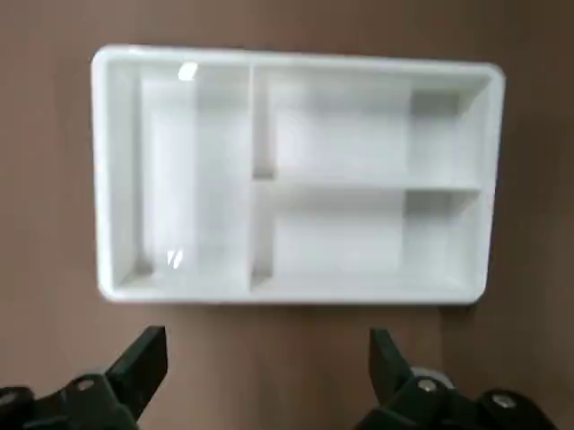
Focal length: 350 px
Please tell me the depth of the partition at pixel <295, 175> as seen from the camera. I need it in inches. 9.3 in
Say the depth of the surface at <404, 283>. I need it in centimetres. 23.5 cm
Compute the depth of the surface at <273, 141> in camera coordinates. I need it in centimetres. 23.2 cm
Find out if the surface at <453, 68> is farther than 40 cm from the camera no
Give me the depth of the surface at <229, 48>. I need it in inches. 8.9 in
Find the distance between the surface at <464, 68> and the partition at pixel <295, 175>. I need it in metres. 0.119 m
